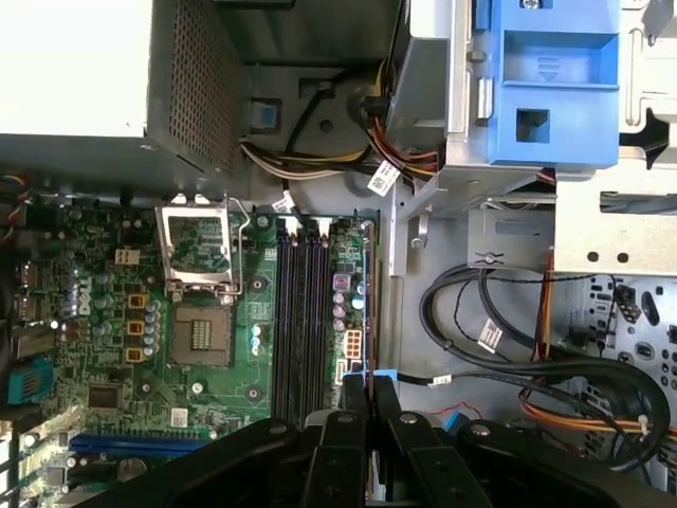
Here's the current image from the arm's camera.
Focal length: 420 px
* **the surface at (x=74, y=210) camera depth (inches):** 11.3
* **the surface at (x=47, y=276) → the motherboard at (x=107, y=307) length (inches):** 1.9
* **real distance the surface at (x=584, y=40) to the surface at (x=74, y=210) (inches):** 12.1
* **the surface at (x=47, y=276) farther than the surface at (x=323, y=450) by (inches):** 7.8
